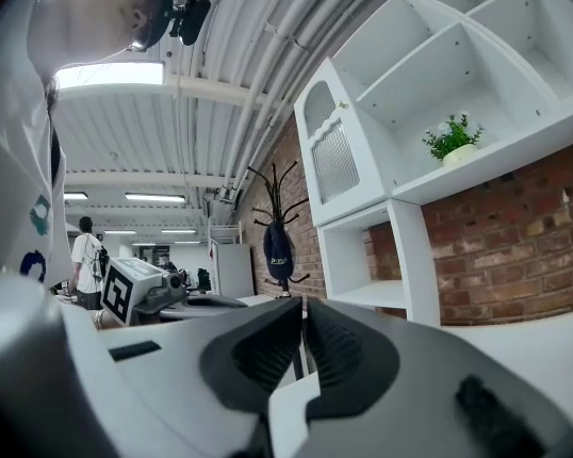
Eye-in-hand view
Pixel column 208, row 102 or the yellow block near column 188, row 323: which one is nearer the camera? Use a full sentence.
I don't see any yellow block in this image.
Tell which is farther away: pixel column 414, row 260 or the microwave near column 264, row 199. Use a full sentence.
I'd need a view that shows the microwave, and this one doesn't.
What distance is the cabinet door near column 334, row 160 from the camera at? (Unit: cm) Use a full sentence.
The cabinet door near column 334, row 160 lies at roughly 48.1 cm from the camera.
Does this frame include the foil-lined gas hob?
no
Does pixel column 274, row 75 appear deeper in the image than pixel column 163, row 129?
no
